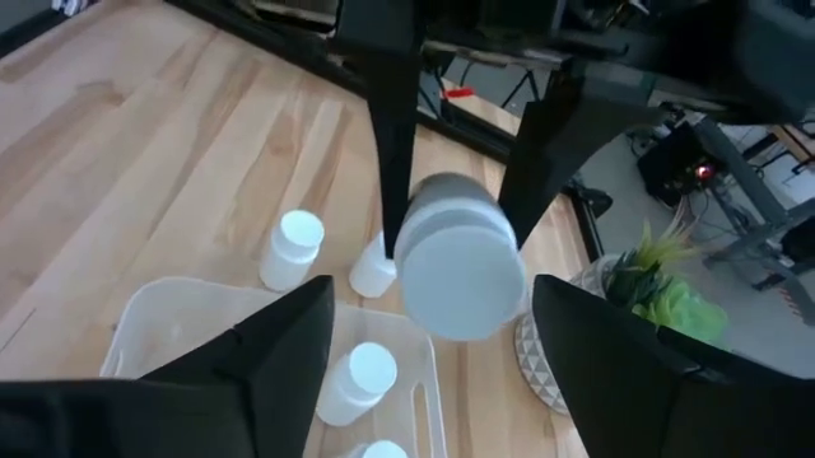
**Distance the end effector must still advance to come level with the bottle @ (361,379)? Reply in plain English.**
Ignoring sideways offset, the bottle @ (361,379) is ahead of the fingertips along the gripper's axis by 12.3 centimeters.

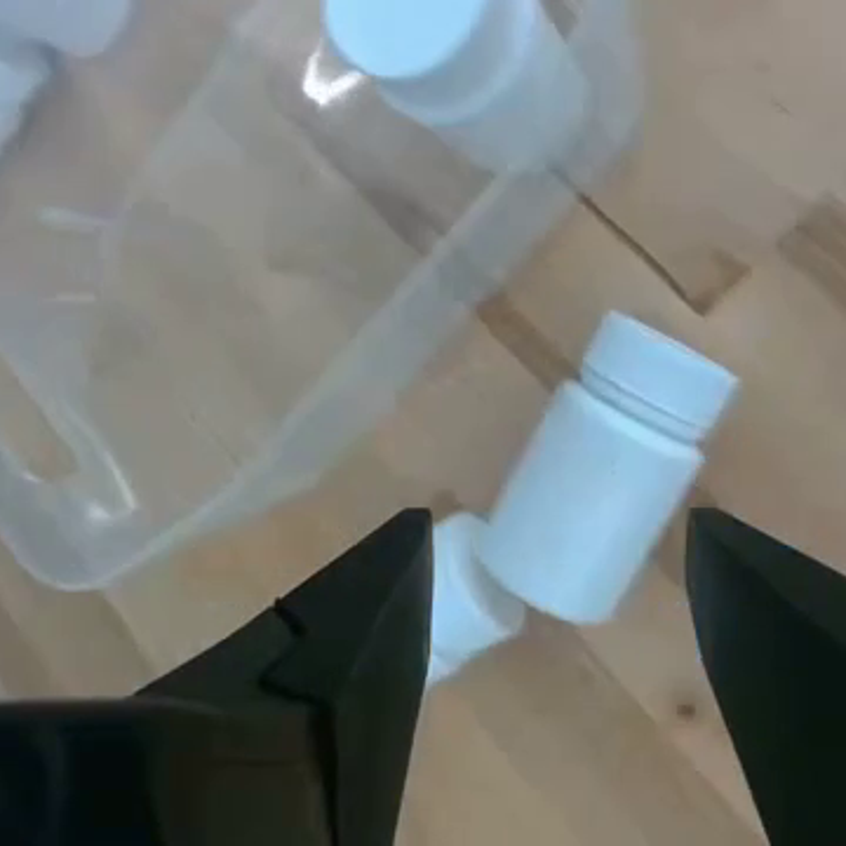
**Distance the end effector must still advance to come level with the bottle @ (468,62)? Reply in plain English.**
Ignoring sideways offset, the bottle @ (468,62) is ahead of the fingertips along the gripper's axis by 6.9 centimeters.

